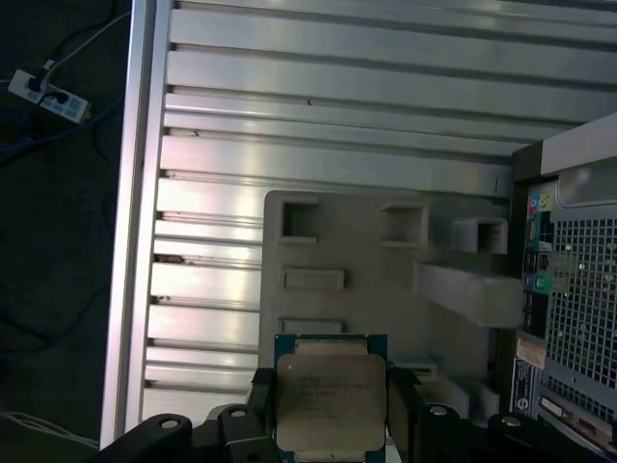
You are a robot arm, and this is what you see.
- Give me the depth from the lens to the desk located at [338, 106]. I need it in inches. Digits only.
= 14.2
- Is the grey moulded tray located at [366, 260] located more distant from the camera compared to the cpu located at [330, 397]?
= Yes
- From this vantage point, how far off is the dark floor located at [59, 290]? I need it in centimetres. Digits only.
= 113.8
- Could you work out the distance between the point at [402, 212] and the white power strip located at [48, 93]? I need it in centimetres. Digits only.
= 121.0
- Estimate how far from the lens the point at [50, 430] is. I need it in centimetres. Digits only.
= 115.6
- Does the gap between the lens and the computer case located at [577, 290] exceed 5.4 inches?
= Yes
